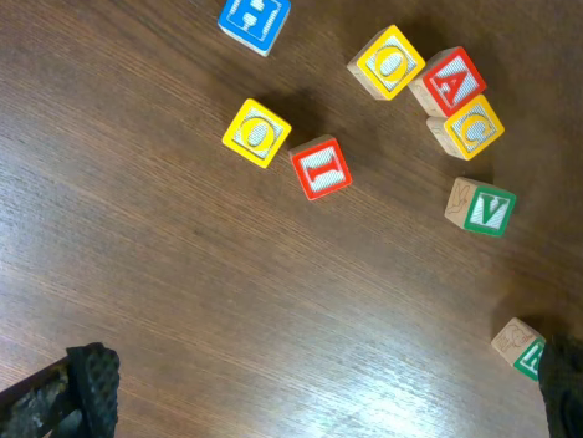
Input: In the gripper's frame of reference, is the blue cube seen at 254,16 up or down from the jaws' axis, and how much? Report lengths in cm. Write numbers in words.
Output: Eight centimetres up.
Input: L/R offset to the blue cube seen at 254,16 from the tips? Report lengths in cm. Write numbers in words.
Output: Three centimetres to the left.
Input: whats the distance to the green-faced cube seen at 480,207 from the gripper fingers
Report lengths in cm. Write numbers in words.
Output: Twenty centimetres.
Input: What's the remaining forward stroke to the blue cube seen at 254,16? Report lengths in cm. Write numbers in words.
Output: Seventeen centimetres.
